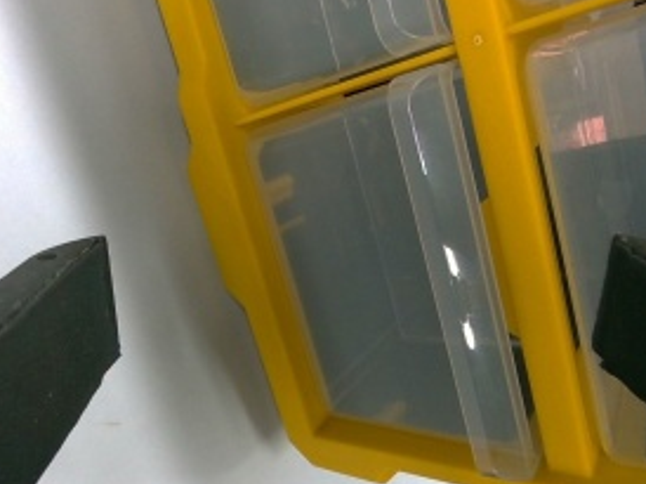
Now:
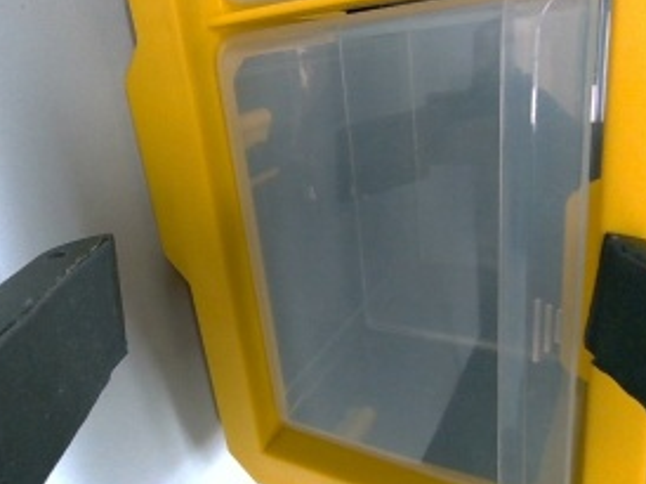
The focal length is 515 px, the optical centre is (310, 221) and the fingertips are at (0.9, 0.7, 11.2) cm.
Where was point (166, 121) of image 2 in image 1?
[214, 192]
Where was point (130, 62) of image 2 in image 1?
[188, 156]
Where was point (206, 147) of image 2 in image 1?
[243, 207]
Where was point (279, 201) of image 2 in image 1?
[307, 240]
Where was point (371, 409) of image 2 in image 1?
[403, 403]
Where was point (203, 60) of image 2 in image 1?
[235, 148]
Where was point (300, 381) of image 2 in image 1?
[340, 381]
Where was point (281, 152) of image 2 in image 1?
[306, 203]
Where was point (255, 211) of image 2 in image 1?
[285, 249]
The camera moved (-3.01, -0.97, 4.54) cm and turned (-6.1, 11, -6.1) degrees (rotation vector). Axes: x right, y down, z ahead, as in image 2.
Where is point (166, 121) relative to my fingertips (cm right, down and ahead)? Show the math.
Match in image 1: (214, 192)
Lens distortion: small
Corrected for the turn = (214, 192) rotated by (6.1, -11, 6.1) degrees = (112, 117)
Disparity in x = 112 − 166 = -54 px
Pixels from centre = 112 − 310 = -198 px
Depth = (focal length × move right − pixels from centre × move ahead) ÷ disparity = (515 × (-3.01) − (-198) × 4.54) ÷ (-54) = (-1550.15 − (-898.92)) ÷ (-54) = -651.23 ÷ (-54) = 12.1 cm
Right of the camera = (x − centre x) × depth ÷ focal length = (166 − 310) × 12.1 ÷ 515 = -3.4 cm
Down from the camera = (y − centre y) × depth ÷ focal length = (121 − 221) × 12.1 ÷ 515 = -2.3 cm
Offset = (right, down, depth) − fingertips = (-3.4, -2.3, 12.1) − (0.9, 0.7, 11.2) = (-4.3, -3.0, 0.9) cm
If I closed now, would that point be between the fingertips? no
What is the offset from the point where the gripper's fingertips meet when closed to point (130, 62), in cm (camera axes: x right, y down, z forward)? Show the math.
Match in image 1: (188, 156)
Lens distortion: small
Corrected for the turn = (188, 156) rotated by (6.1, -11, 6.1) degrees = (85, 73)
Disparity in x = 85 − 130 = -45 px
Pixels from centre = 85 − 310 = -225 px
Depth = (focal length × move right − pixels from centre × move ahead) ÷ disparity = (515 × (-3.01) − (-225) × 4.54) ÷ (-45) = (-1550.15 − (-1021.5)) ÷ (-45) = -528.65 ÷ (-45) = 11.7 cm
Right of the camera = (x − centre x) × depth ÷ focal length = (130 − 310) × 11.7 ÷ 515 = -4.1 cm
Down from the camera = (y − centre y) × depth ÷ focal length = (62 − 221) × 11.7 ÷ 515 = -3.6 cm
Offset = (right, down, depth) − fingertips = (-4.1, -3.6, 11.7) − (0.9, 0.7, 11.2) = (-5.0, -4.3, 0.5) cm
If I closed now, would that point be between the fingertips? no
